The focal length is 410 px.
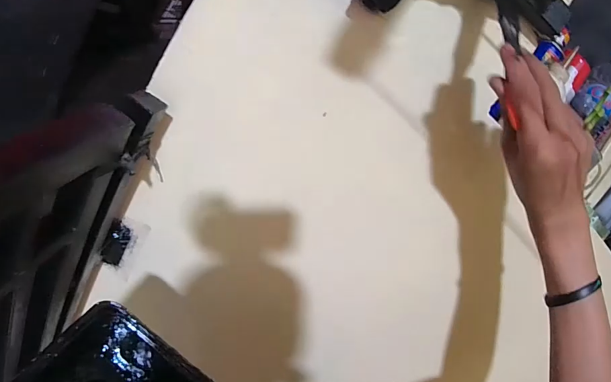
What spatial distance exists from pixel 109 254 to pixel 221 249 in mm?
182

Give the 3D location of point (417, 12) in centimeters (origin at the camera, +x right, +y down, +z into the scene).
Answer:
(12.3, -19.2, 40.6)

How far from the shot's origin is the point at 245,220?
0.540 metres

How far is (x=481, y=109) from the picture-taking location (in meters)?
0.432

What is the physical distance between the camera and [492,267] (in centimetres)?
51.4

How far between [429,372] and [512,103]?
0.469 metres

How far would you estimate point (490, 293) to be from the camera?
0.529m

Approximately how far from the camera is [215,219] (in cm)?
54.4

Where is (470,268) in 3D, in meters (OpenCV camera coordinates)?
(0.224, 0.101, 0.521)

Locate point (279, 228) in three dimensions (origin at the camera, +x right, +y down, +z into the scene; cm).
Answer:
(-3.4, 4.9, 53.8)

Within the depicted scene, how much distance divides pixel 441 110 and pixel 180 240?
38.5cm

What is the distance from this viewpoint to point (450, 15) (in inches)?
15.79

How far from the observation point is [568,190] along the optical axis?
0.296m

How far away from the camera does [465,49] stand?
1.356 feet

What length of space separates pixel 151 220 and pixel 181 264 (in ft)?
0.259

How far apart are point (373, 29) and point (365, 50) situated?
0.084 ft

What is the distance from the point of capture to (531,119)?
0.906ft

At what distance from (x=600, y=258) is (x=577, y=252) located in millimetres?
226
